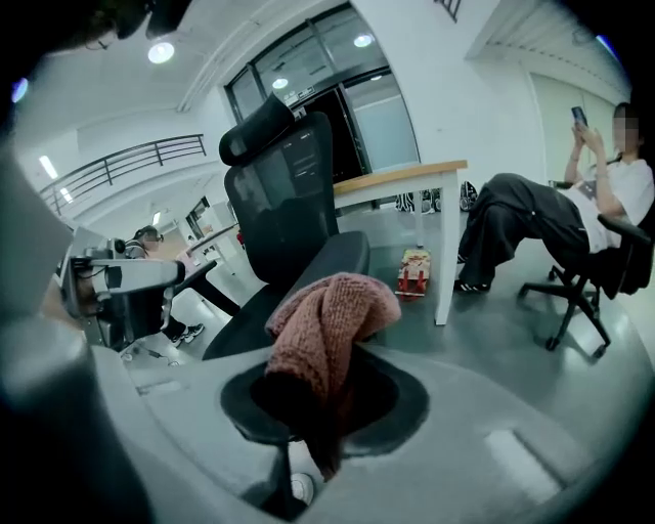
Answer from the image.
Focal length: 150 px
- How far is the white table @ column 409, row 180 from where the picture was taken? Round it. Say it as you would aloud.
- thirty-eight centimetres
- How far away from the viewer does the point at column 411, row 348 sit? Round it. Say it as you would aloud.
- sixty-four centimetres
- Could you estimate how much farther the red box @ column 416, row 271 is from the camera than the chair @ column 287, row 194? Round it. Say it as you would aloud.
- forty-two centimetres
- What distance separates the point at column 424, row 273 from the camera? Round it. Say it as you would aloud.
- eighty-six centimetres
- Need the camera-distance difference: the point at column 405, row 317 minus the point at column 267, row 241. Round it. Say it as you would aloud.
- twenty-three centimetres
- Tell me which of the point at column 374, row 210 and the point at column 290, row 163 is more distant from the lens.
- the point at column 374, row 210
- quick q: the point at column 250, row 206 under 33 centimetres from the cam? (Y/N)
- N
